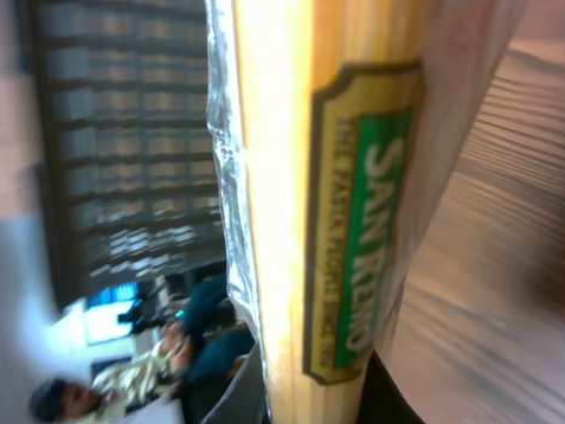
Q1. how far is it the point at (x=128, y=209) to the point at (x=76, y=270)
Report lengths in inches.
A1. 3.2 inches.

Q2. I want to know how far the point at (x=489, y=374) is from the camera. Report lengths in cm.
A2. 24.1 centimetres.

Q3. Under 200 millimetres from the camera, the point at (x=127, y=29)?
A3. No.

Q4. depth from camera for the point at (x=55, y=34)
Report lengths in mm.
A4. 357 millimetres.

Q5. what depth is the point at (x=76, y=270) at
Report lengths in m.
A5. 0.412 metres.

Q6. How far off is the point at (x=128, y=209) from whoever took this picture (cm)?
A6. 42.7 centimetres.

